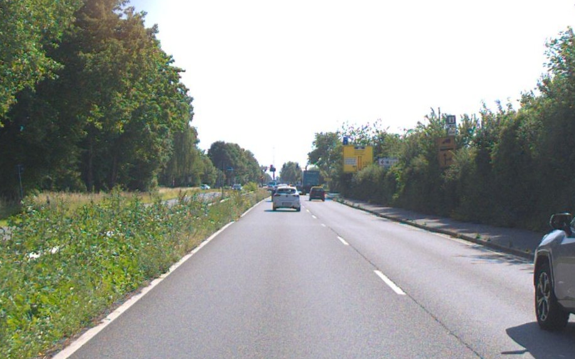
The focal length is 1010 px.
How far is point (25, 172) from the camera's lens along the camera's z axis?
59.8m

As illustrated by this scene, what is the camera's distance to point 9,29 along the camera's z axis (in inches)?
1653

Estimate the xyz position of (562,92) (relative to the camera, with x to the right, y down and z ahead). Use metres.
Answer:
(8.14, -2.45, 29.85)

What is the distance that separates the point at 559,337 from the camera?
34.7 feet

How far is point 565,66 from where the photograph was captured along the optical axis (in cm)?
2810

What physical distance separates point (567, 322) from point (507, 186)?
28.3 metres

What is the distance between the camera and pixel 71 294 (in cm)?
1072

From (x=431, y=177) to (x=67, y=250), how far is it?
43.3 meters

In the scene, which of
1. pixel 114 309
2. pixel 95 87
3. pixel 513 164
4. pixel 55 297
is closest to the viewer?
pixel 55 297

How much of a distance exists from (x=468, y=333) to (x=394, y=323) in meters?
0.99

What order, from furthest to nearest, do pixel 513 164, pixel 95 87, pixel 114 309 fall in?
1. pixel 95 87
2. pixel 513 164
3. pixel 114 309

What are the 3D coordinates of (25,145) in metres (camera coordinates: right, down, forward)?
(-15.34, -1.92, 59.50)

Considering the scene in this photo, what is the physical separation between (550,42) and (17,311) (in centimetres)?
2250

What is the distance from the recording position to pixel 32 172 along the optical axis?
58102 millimetres

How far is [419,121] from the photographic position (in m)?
65.1

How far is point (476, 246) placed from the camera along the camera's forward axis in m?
27.0

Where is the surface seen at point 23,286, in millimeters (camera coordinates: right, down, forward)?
(-2347, 910, 9024)

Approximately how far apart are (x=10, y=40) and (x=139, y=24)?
2258 cm

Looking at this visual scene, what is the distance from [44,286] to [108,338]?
83 cm

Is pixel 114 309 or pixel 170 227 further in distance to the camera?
pixel 170 227

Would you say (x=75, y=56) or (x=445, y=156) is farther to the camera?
(x=75, y=56)

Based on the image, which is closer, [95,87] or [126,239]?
[126,239]

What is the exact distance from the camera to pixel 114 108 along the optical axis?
56.3 m
